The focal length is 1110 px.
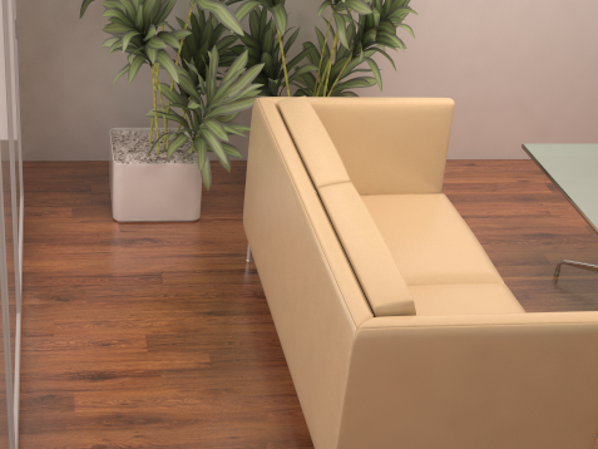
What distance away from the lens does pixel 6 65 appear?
12.3 ft

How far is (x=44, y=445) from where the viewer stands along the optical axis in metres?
3.79

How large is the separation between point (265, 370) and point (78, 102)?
2080 millimetres

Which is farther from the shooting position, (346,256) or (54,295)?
(54,295)

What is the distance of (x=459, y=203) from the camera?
19.1 feet

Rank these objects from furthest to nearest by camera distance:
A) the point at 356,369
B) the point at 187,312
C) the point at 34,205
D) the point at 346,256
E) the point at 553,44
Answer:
1. the point at 553,44
2. the point at 34,205
3. the point at 187,312
4. the point at 346,256
5. the point at 356,369

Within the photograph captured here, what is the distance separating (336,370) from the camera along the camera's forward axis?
337 cm

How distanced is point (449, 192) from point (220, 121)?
1.37m

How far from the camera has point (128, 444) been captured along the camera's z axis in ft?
12.6

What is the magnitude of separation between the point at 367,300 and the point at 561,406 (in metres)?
0.70

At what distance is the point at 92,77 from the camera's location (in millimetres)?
5651

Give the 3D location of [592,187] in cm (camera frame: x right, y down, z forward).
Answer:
(122, -15, 478)

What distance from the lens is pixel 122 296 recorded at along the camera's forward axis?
4.70 meters

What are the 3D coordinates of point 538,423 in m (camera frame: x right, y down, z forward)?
(0.74, 0.62, 3.49)

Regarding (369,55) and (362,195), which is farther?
(369,55)

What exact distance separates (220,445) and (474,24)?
2983 mm

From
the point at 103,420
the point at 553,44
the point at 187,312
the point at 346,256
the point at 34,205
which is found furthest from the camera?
the point at 553,44

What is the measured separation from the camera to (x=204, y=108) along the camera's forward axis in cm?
508

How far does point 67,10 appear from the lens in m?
5.46

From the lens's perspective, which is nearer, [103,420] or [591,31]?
[103,420]

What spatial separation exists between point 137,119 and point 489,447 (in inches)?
118

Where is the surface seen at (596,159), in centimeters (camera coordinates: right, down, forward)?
(130, -28, 504)

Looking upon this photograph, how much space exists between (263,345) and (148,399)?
60cm
